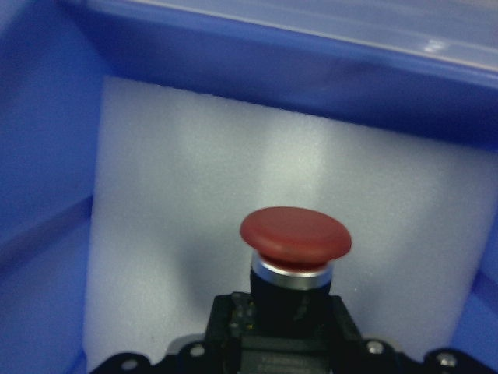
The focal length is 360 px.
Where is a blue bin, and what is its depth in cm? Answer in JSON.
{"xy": [59, 47], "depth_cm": 11.4}
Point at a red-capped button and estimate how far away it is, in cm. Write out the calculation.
Location: (292, 238)
Edges: (240, 230), (350, 245)
Apparent span = √((350 - 240)² + (245 - 230)²) = 111 px
Physical span ≈ 4.1 cm
Distance from the camera = focal length · physical span / apparent span = 360 · 4.1 / 111 = 13.3 cm
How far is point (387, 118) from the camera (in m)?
0.145
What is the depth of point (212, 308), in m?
0.146
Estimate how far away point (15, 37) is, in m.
0.095
